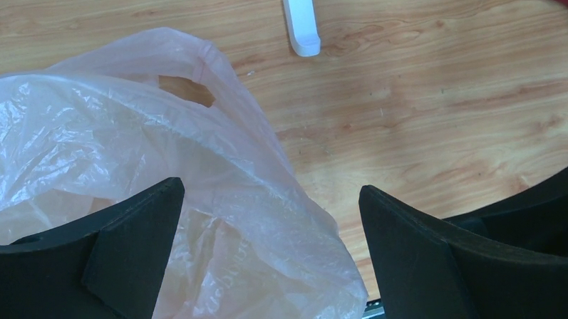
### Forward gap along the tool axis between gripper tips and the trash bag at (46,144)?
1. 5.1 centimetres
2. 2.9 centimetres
1. 5.1 centimetres

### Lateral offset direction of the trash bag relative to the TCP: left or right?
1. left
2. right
1. left

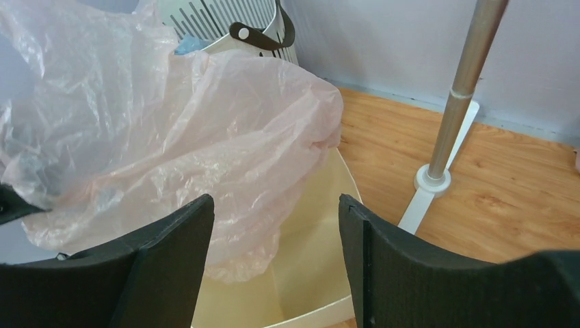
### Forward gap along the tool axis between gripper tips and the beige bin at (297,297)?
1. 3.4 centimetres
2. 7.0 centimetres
2. 7.0 centimetres

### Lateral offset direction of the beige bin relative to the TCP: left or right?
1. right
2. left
1. right

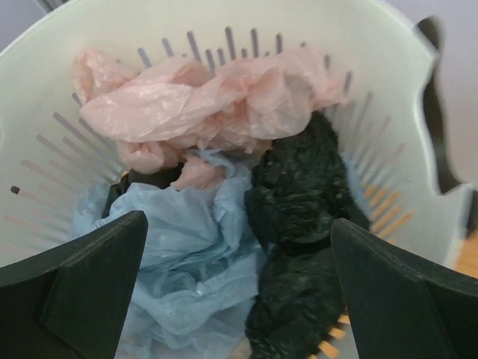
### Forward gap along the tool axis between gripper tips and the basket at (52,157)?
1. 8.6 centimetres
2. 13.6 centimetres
2. 13.6 centimetres

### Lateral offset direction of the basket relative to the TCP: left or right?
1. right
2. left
2. left

